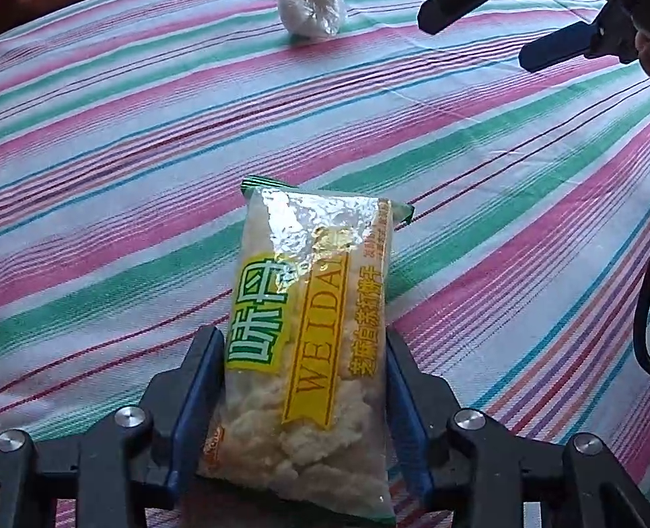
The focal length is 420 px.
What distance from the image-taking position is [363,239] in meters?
0.12

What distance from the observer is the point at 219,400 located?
3.85 inches

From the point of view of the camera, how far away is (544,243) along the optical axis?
16.1cm

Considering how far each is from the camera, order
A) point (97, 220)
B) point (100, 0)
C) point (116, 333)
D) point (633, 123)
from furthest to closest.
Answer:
1. point (100, 0)
2. point (633, 123)
3. point (97, 220)
4. point (116, 333)

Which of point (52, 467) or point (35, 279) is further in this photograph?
point (35, 279)

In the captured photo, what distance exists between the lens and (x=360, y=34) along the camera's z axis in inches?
10.14

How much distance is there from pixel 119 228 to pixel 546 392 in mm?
170

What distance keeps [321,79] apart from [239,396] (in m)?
0.18

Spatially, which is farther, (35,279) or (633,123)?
(633,123)

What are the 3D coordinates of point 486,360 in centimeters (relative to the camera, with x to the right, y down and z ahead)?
(5.5, 3.4, 13.1)

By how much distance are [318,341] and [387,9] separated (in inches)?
12.01

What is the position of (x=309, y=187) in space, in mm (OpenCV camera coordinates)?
(-6, -31, 166)

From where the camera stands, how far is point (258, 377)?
96 millimetres

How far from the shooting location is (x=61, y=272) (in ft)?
0.43

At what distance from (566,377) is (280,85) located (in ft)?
0.64

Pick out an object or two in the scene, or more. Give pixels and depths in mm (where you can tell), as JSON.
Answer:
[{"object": "clear snack bag", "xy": [313, 340]}, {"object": "striped tablecloth", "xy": [64, 178], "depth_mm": 159}]

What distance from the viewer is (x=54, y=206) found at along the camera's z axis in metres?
0.15

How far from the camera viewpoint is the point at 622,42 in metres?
0.16
